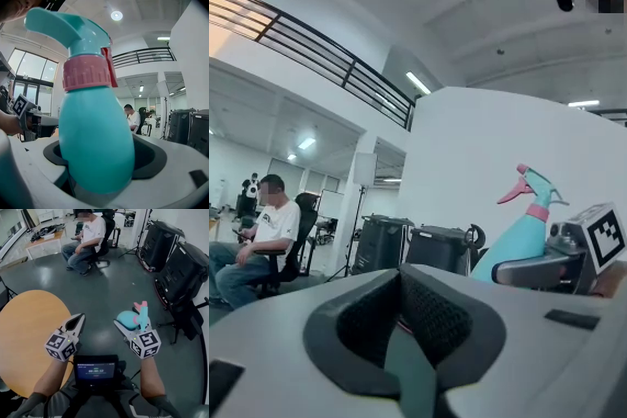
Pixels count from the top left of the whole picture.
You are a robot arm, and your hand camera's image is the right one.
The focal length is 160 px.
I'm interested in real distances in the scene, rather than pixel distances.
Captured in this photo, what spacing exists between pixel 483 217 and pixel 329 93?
2726mm

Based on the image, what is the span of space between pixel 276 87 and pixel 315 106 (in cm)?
57.3

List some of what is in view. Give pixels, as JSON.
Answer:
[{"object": "spray bottle", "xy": [518, 234]}]

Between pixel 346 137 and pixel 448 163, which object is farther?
pixel 346 137

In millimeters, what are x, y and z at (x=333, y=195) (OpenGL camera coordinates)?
(-2733, 385, -4955)

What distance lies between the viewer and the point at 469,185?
2290 mm

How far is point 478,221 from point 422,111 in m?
2.418

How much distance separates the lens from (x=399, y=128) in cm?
291.5

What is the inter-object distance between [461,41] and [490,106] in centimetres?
291.8

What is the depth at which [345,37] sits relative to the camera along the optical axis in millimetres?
1874

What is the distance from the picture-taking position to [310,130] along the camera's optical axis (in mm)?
2871

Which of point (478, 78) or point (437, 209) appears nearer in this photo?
point (437, 209)

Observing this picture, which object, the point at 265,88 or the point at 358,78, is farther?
the point at 358,78

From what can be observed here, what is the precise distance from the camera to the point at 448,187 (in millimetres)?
2475

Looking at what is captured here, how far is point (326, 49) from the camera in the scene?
65.50 inches

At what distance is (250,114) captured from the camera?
2.105m

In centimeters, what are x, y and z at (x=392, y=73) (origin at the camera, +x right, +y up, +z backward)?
(-63.1, 385.5, -375.7)

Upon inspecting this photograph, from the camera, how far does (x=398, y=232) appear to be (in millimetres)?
2004
